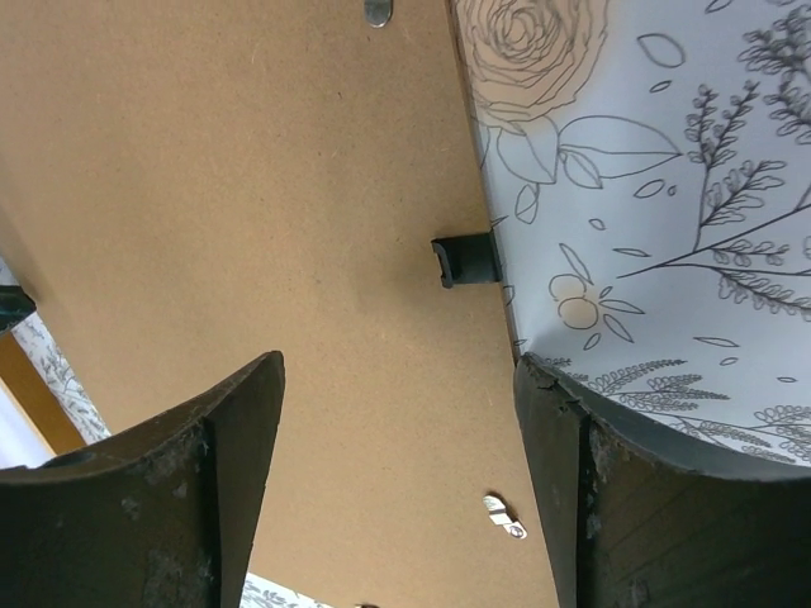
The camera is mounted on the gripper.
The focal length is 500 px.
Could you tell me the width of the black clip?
The width of the black clip is 0.7in.

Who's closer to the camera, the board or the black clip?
Comparing the board and the black clip, the smaller distance from the camera belongs to the black clip.

